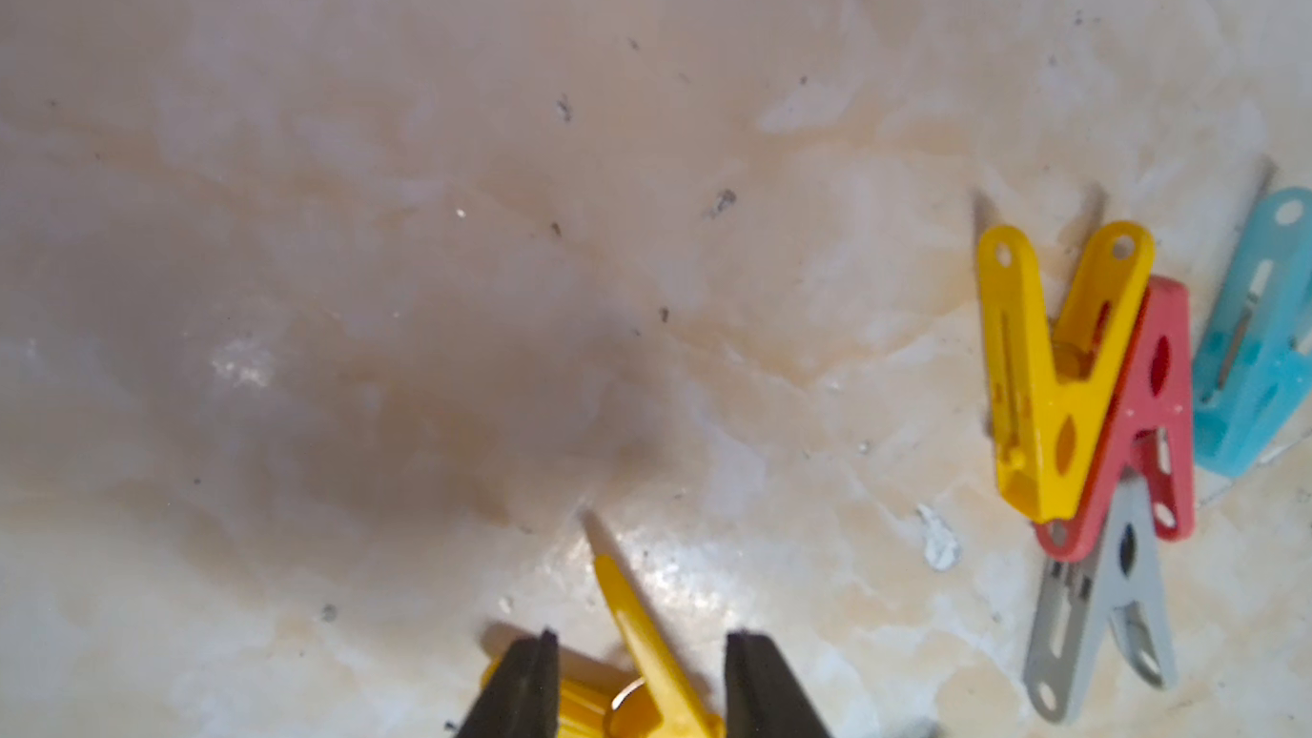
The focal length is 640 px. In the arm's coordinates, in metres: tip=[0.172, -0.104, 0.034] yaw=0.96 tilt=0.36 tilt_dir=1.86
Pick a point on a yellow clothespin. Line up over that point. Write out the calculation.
Yellow clothespin: pixel (648, 719)
Spot straight below the gripper: (603, 567)
Error right in the picture ≈ 0.007 m
Error up in the picture ≈ -0.028 m
Picture right, in the arm's axes = (cos(yaw), sin(yaw)) = (cos(0.96), sin(0.96)) = (0.574, 0.819)
Picture up, in the arm's axes = (-sin(yaw), cos(yaw)) = (-0.819, 0.574)
Move = error right * picture right + error up * picture up = 0.007 * (0.574, 0.819) + (-0.028) * (-0.819, 0.574) = (0.027, -0.010) m
New position = tip + move = (0.172, -0.104) + (0.027, -0.010) = (0.199, -0.114) m
Distance to move = sqrt(0.027^2 + (-0.010)^2) = 0.029 m
Lined up already (within 0.02 m)? 0.029 >= 0.02, so no
